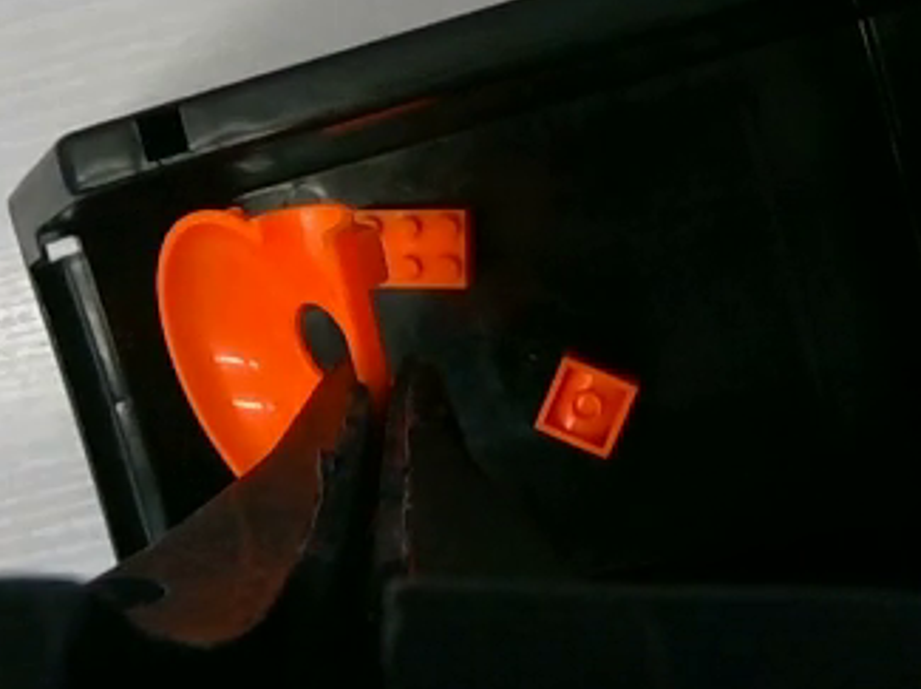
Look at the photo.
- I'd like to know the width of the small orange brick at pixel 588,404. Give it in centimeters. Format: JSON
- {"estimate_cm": 1.5}
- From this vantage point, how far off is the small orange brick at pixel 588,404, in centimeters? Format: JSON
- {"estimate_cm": 22.2}
